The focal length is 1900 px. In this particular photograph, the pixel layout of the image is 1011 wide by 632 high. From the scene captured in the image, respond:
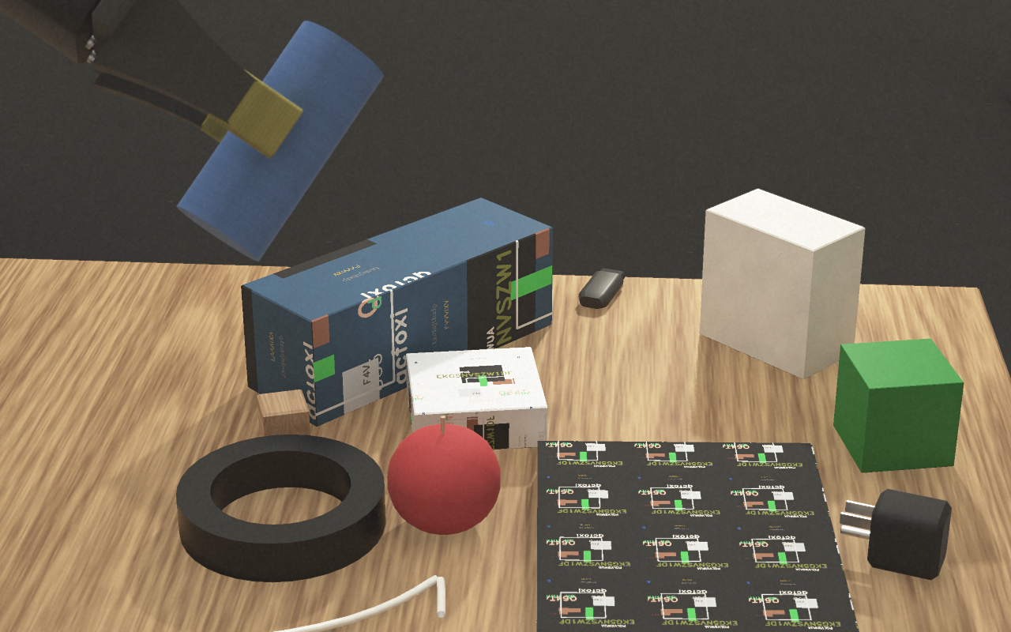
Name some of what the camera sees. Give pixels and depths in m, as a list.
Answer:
- block (897,405): 1.071 m
- plug (601,288): 1.282 m

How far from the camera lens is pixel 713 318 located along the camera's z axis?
123.0 centimetres

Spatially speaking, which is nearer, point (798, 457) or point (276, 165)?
point (276, 165)

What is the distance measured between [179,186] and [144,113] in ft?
1.466

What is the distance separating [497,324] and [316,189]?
263.7 cm

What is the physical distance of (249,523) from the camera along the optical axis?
3.269ft

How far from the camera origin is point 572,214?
3.702 meters

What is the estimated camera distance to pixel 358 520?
0.999 meters

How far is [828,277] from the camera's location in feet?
3.839

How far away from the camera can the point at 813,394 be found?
117.2cm

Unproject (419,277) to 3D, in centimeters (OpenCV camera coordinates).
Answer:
(-5.3, -2.3, 115.7)

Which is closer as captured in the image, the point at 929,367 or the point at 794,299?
the point at 929,367

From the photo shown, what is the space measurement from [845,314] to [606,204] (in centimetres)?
256.0

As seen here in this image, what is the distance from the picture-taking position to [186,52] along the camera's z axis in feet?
2.004

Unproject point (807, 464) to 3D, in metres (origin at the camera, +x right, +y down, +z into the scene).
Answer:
(0.170, 0.083, 1.066)

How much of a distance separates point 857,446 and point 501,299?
25.3cm

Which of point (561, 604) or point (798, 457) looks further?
point (798, 457)

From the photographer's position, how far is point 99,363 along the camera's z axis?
3.966 ft
